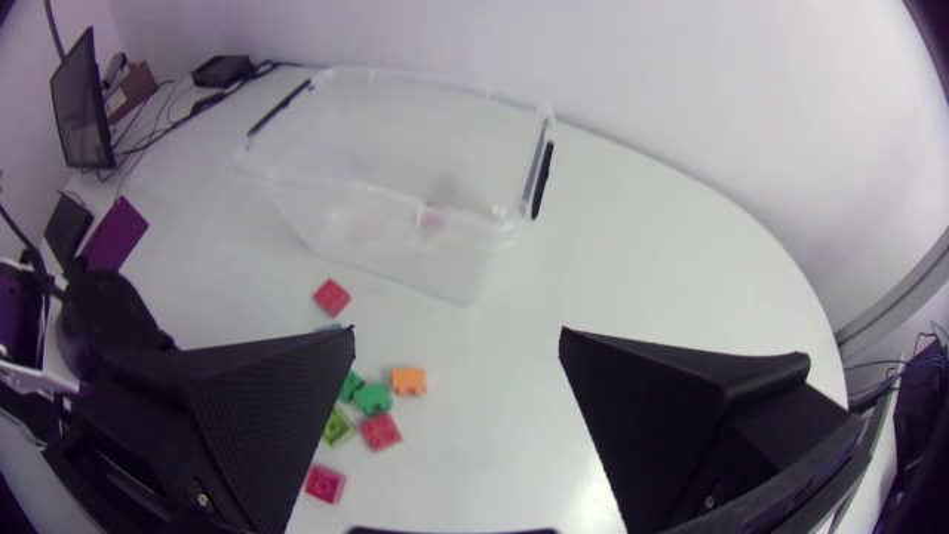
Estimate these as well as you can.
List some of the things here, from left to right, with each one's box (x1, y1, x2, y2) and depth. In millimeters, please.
1. clear plastic storage box: [237, 68, 553, 306], 445 mm
2. red toy brick: [305, 464, 345, 504], 246 mm
3. red toy brick: [313, 279, 351, 317], 360 mm
4. lime green toy brick: [322, 408, 354, 448], 284 mm
5. green toy brick: [338, 371, 365, 402], 306 mm
6. green toy brick: [353, 384, 391, 417], 289 mm
7. red toy brick: [360, 412, 402, 452], 282 mm
8. orange toy brick: [391, 368, 426, 396], 300 mm

